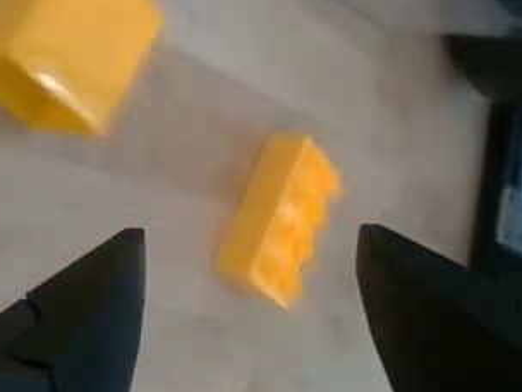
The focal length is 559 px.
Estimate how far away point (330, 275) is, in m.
0.289
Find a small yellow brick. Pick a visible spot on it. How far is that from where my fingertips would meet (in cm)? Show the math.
Where the fingertips would meet: at (248, 244), depth ≈ 11.0 cm
Small yellow brick: at (279, 219), depth ≈ 21.5 cm
Ahead = object depth − fingertip depth = 21.5 − 11.0 = 10.5 cm
Right of the fingertips ≈ 2.2 cm
Down from the fingertips ≈ 0.9 cm
Total distance = √(ahead² + right² + down²) = √(10.5² + 2.2² + 0.9²) = 10.8 cm
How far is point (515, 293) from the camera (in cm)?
45.8
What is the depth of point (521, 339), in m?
0.062
